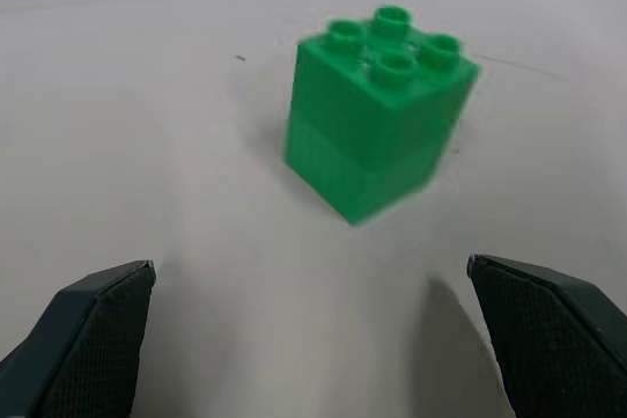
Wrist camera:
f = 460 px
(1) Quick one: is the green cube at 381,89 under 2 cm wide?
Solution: no
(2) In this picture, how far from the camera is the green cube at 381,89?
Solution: approx. 9.7 cm
